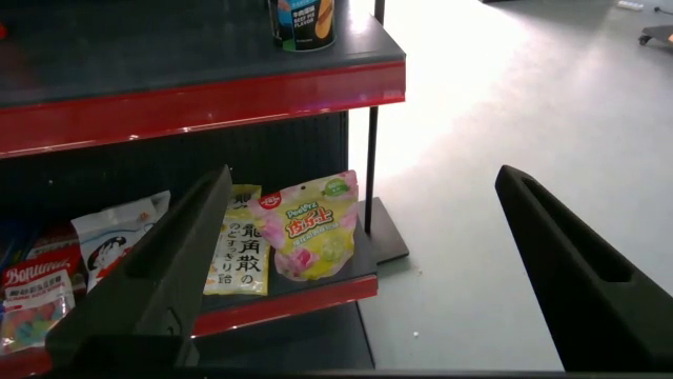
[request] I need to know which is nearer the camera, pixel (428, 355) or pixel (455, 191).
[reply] pixel (428, 355)
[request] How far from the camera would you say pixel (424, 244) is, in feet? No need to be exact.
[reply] about 5 feet
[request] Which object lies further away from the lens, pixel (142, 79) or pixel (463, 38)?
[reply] pixel (463, 38)
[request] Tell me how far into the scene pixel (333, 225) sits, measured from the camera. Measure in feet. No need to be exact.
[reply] about 2 feet
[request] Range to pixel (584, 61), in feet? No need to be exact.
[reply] about 8 feet
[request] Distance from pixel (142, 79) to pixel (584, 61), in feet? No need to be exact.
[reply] about 9 feet
